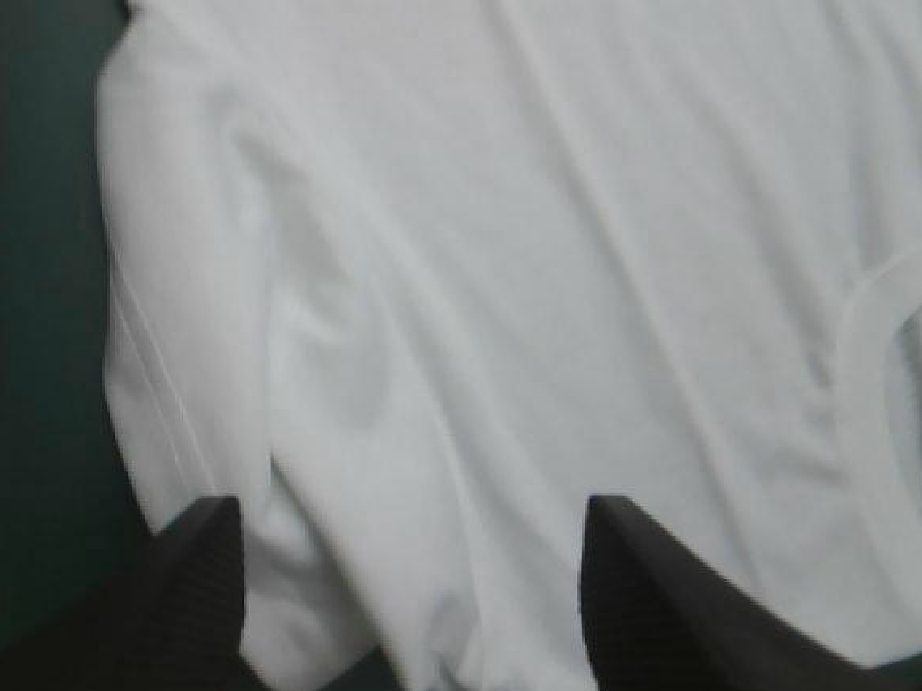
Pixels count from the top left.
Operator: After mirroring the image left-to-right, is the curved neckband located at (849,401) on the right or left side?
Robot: Left.
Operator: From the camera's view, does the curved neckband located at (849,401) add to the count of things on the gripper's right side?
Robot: Yes.
